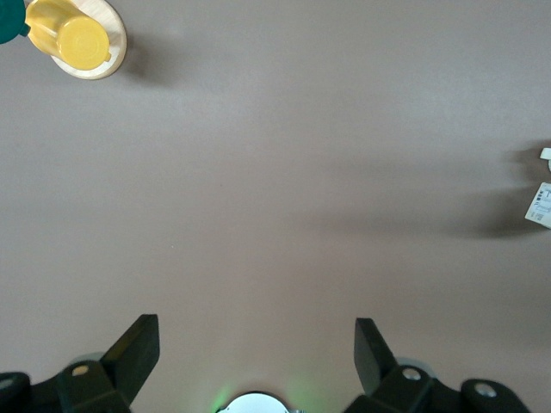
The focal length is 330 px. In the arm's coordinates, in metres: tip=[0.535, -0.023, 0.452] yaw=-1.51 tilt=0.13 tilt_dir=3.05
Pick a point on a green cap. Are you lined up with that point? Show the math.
Green cap: at (18, 25)
Where the gripper would land: (277, 191)
Error right in the image ≈ -0.264 m
Error up in the image ≈ 0.218 m
Image right, in the arm's axes = (cos(yaw), sin(yaw)) = (cos(-1.51), sin(-1.51)) = (0.061, -0.998)
Image up, in the arm's axes = (-sin(yaw), cos(yaw)) = (0.998, 0.061)
Move = error right × image right + error up × image up = -0.264 × (0.061, -0.998) + 0.218 × (0.998, 0.061) = (0.201, 0.277) m
Goal = tip + move = (0.535, -0.023) + (0.201, 0.277) = (0.736, 0.254) m
Length of the move = √(0.201² + 0.277²) = 0.342 m
Lined up (within 0.02 m)? 0.342 ≥ 0.02, so no
